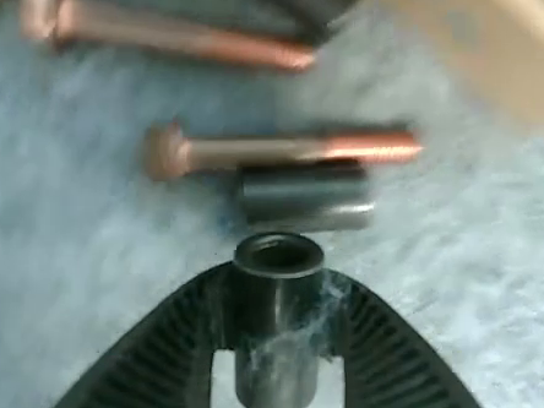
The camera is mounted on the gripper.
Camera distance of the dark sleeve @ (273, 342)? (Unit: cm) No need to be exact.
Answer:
It's about 11 cm away.
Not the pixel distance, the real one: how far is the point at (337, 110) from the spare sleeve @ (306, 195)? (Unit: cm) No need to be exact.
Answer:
Just about 3 cm.
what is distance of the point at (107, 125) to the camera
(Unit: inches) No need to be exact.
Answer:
The depth is 6 in.
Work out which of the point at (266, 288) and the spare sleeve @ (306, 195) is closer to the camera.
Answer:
It's the point at (266, 288).
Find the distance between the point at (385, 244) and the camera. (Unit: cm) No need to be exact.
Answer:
It's 16 cm away.
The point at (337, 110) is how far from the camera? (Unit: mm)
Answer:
159 mm or so.
